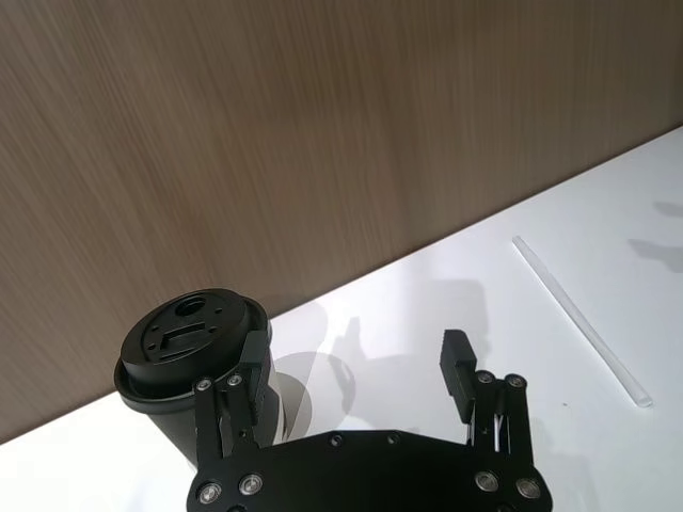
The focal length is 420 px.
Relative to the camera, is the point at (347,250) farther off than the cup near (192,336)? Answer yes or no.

Yes.

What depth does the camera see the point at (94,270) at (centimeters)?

Approx. 33 centimeters.

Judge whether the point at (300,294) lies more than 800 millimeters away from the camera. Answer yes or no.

No.

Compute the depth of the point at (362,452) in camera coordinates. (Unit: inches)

Approx. 5 inches.

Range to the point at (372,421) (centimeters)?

Approx. 26 centimeters.

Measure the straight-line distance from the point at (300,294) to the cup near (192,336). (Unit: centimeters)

Approx. 20 centimeters.

